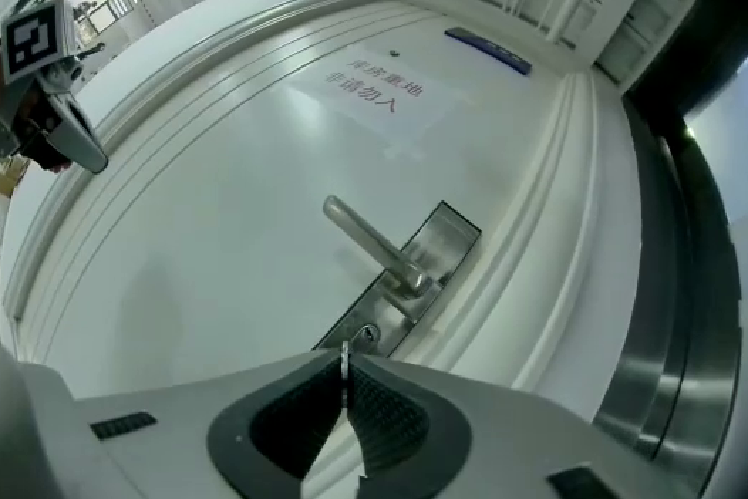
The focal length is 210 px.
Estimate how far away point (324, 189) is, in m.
0.294
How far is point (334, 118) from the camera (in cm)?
34.1
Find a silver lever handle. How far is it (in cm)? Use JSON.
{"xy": [405, 272], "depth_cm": 19.0}
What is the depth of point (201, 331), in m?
0.233
